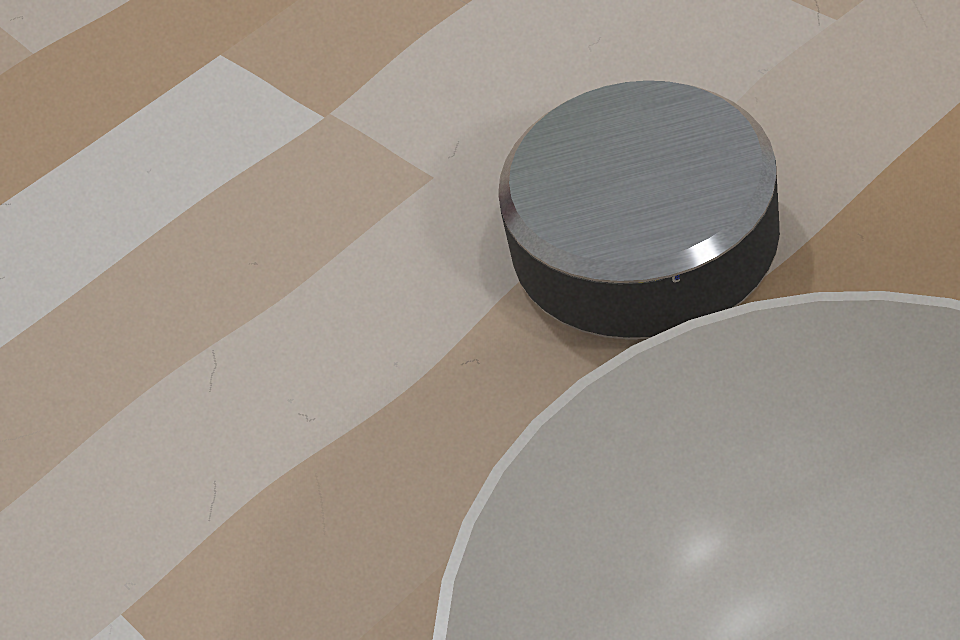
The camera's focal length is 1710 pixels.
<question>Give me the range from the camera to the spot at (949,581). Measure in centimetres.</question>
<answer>about 44.2 cm</answer>
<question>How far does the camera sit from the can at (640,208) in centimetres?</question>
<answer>about 50.7 cm</answer>
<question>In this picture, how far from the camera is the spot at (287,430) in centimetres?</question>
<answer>about 52.1 cm</answer>
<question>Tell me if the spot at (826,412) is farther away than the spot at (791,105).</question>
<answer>nope</answer>
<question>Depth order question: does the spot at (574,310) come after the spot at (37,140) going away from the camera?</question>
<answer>nope</answer>
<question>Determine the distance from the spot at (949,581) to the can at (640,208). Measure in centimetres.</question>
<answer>about 14.1 cm</answer>
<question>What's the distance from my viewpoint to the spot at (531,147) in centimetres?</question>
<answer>about 53.2 cm</answer>
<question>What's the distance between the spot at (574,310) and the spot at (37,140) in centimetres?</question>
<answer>about 23.3 cm</answer>
